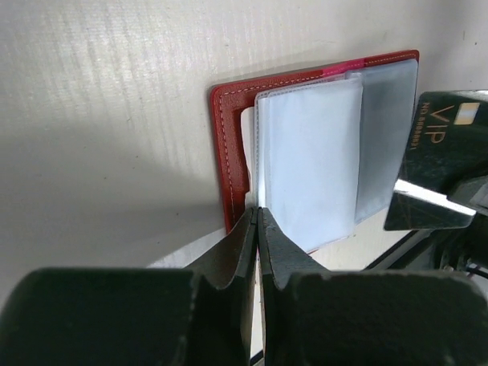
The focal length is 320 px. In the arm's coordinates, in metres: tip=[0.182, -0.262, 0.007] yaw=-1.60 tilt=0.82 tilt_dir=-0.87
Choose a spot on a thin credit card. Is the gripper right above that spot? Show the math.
Thin credit card: pixel (461, 131)
Where the gripper would land: (252, 212)
Gap right in the image: about 0.105 m
Gap up in the image: about 0.033 m
Image right, in the arm's axes = (cos(yaw), sin(yaw)) = (cos(-1.60), sin(-1.60)) = (-0.029, -1.000)
Image up, in the arm's axes = (-sin(yaw), cos(yaw)) = (1.000, -0.029)
Move = gap right * image right + gap up * image up = 0.105 * (-0.029, -1.000) + 0.033 * (1.000, -0.029) = (0.030, -0.106) m
Goal = tip + move = (0.182, -0.262) + (0.030, -0.106) = (0.212, -0.368) m
Distance to move = sqrt(0.030^2 + (-0.106)^2) = 0.110 m
Lined up (within 0.02 m)? 0.110 >= 0.02, so no
